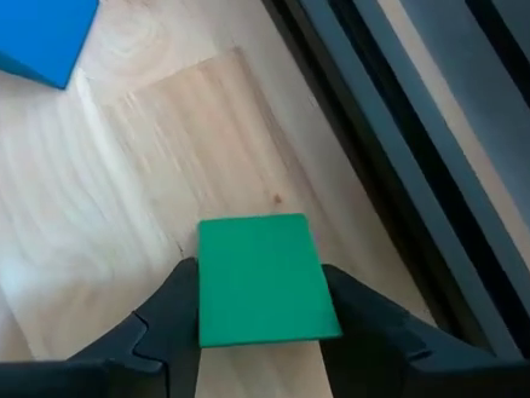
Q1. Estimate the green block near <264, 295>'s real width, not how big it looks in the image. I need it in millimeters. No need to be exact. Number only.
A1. 30

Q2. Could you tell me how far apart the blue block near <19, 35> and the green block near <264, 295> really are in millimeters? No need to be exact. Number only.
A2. 91

